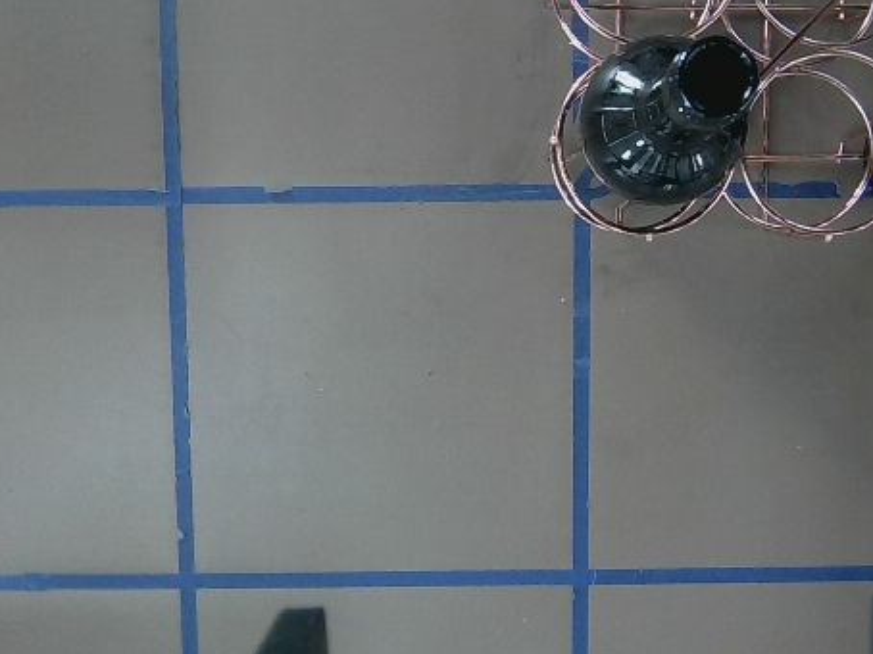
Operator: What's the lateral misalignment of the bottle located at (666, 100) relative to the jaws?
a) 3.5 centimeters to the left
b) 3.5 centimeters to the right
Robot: b) 3.5 centimeters to the right
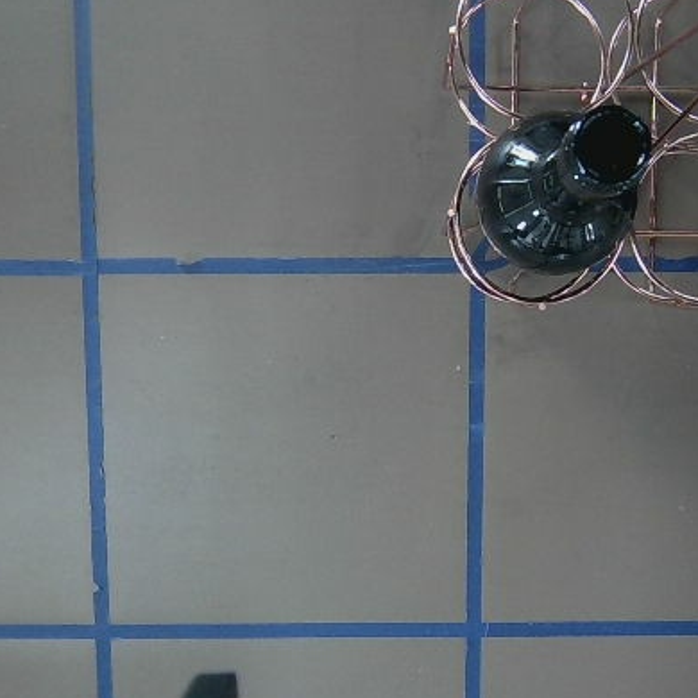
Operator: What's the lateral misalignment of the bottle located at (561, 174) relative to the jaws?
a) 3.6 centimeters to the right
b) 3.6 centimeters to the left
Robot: a) 3.6 centimeters to the right
